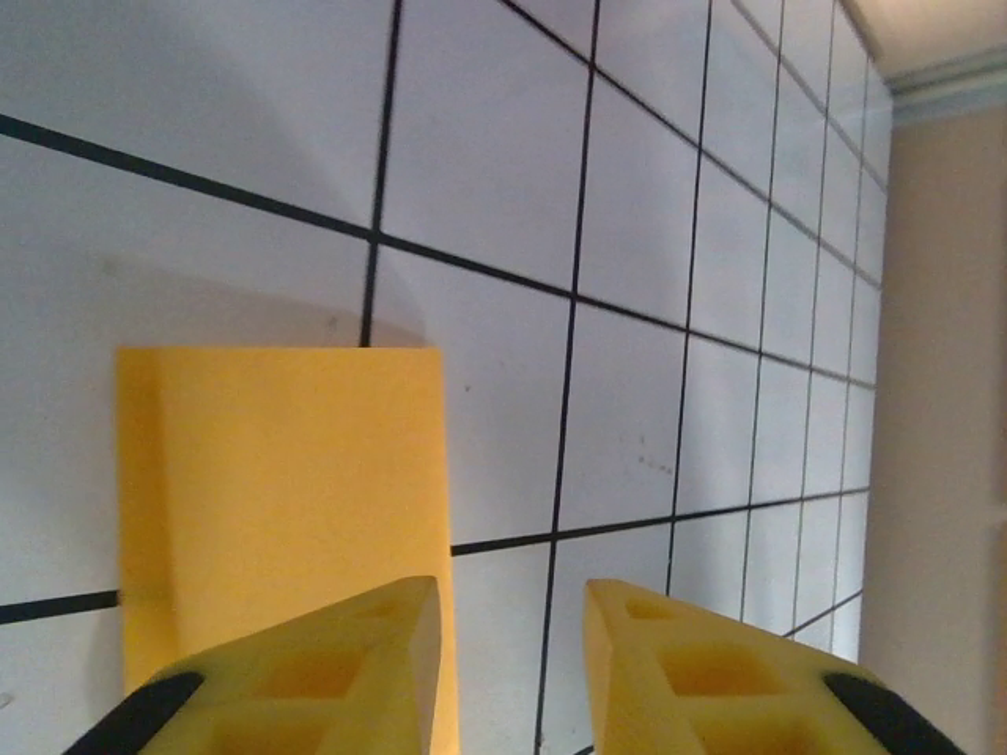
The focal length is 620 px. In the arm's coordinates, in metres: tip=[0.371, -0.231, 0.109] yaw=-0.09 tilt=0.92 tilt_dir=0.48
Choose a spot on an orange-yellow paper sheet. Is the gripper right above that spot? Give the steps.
Orange-yellow paper sheet: at (285, 471)
Going straight down, the gripper lands at: (237, 514)
Error right in the image ≈ 0.013 m
Error up in the image ≈ 0.010 m
Image right, in the arm's axes = (cos(yaw), sin(yaw)) = (cos(-0.09), sin(-0.09)) = (0.996, -0.090)
Image up, in the arm's axes = (-sin(yaw), cos(yaw)) = (0.090, 0.996)
Move = error right × image right + error up × image up = 0.013 × (0.996, -0.090) + 0.010 × (0.090, 0.996) = (0.014, 0.009) m
Target = tip + move = (0.371, -0.231) + (0.014, 0.009) = (0.385, -0.222) m
Length of the move = √(0.014² + 0.009²) = 0.017 m
Lined up (within 0.02 m)? 0.017 < 0.02, so yes
